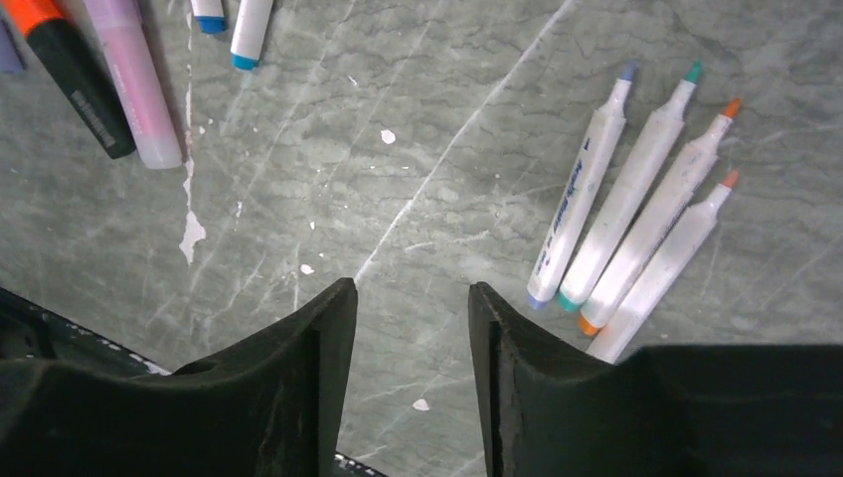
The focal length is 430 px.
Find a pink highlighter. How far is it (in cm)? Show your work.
Position in the image: (135, 84)
Edge pixels: (116, 88), (155, 74)
Apparent size = √((155 − 116)² + (88 − 74)²) = 41 px
Actual size ≈ 2.2 cm
Depth = focal length × actual size / apparent size = 430 × 2.2 / 41 = 23.1 cm
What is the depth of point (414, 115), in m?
0.199
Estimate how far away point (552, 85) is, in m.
0.177
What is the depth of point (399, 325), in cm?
24.5
